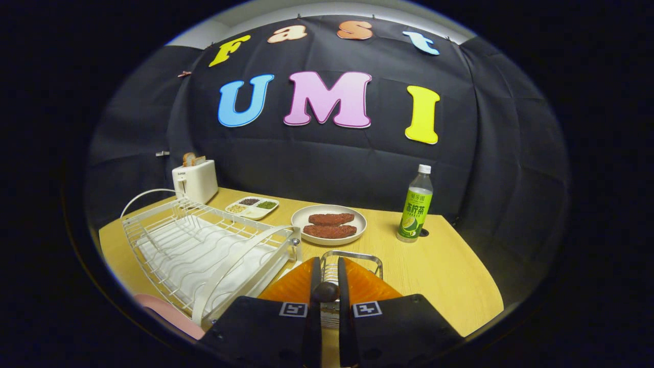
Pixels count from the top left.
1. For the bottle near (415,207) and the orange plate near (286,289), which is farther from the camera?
The bottle
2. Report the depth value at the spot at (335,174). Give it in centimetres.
64.3 centimetres
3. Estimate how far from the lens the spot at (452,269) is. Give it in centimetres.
24.2 centimetres
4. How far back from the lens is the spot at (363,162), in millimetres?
622 millimetres
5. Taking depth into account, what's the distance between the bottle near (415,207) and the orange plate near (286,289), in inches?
13.1 inches
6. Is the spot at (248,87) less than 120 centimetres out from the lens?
Yep
